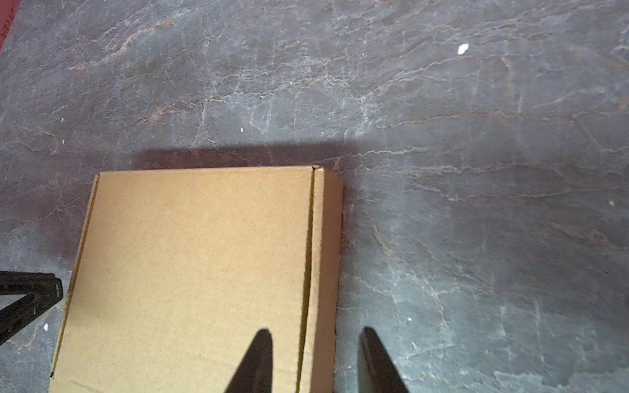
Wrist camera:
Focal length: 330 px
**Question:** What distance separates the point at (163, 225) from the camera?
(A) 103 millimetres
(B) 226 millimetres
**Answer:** B

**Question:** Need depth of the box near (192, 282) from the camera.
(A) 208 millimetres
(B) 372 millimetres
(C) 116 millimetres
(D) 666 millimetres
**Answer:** A

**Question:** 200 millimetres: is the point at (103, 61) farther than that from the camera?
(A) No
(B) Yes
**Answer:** B

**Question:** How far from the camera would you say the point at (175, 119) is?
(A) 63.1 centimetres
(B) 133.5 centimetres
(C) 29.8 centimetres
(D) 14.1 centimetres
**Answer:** C

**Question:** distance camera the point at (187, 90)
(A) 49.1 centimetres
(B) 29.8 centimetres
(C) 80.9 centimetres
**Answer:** B

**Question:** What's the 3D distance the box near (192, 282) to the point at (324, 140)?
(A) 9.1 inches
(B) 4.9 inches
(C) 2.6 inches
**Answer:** B

